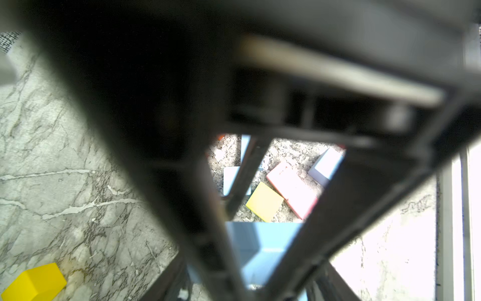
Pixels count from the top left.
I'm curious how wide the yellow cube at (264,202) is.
roughly 3.0 cm
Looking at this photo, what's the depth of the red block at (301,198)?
It's 18.5 cm away.
